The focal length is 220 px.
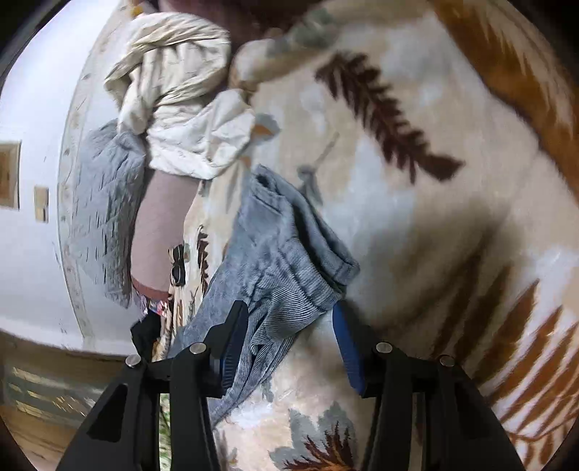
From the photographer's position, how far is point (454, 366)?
0.057 metres

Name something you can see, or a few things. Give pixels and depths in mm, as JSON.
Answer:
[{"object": "bunched leg hem", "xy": [300, 261], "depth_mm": 146}]

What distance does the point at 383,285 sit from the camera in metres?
0.115

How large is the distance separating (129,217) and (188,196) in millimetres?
209

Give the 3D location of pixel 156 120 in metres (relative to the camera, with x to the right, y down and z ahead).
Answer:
(-0.320, -0.312, 0.402)

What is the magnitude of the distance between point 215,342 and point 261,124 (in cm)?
27.9

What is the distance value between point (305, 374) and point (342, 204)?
0.128 m

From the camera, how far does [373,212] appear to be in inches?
5.06

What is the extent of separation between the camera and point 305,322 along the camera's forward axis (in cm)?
14.7

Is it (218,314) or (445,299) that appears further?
(218,314)

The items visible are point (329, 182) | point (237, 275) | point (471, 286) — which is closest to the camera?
point (471, 286)

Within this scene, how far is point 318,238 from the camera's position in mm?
152

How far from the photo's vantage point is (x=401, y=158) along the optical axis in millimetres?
113

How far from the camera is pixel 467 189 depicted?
0.253ft

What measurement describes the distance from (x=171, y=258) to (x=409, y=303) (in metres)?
0.563

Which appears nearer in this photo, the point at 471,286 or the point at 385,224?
the point at 471,286

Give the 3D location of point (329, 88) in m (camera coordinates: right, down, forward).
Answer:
(0.038, -0.148, 0.165)

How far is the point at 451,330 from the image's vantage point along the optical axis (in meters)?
0.079
